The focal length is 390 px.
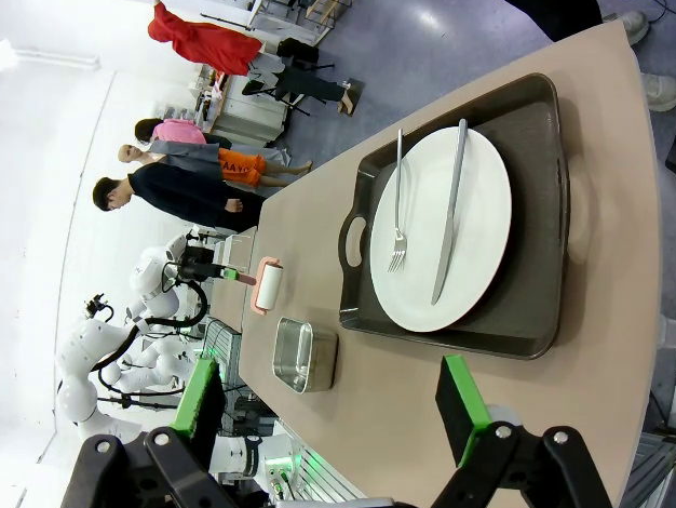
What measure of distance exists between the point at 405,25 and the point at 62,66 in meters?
4.333

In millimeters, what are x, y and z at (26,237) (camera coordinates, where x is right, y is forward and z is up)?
(-3636, 3557, 219)

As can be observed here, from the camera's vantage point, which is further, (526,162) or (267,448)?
(267,448)

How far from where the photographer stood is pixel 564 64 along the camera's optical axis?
0.342 metres

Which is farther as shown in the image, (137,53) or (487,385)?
(137,53)

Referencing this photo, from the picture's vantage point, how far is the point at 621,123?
279 millimetres

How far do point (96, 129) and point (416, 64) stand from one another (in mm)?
3896

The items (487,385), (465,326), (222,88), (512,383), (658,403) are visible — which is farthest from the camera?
(222,88)

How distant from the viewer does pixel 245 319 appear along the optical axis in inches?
48.49

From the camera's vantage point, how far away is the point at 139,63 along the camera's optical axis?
4.109m

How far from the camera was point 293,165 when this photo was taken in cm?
382.8

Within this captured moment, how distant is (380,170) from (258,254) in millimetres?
692

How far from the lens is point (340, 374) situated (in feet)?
2.116

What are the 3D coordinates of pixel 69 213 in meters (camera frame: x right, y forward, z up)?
(-3.133, 3.830, 0.491)

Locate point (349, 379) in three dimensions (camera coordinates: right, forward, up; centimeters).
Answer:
(1.9, 62.0, -20.5)

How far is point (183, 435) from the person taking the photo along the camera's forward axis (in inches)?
4.04

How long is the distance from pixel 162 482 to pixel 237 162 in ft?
10.914

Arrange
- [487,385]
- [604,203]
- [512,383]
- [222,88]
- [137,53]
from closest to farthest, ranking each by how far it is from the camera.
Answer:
[604,203]
[512,383]
[487,385]
[222,88]
[137,53]

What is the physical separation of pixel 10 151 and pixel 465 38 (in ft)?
16.193

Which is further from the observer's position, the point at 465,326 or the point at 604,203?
the point at 465,326

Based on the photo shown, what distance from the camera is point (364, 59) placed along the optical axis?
281.5 cm

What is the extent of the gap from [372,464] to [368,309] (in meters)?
0.236

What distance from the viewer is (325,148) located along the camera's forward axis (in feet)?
10.382
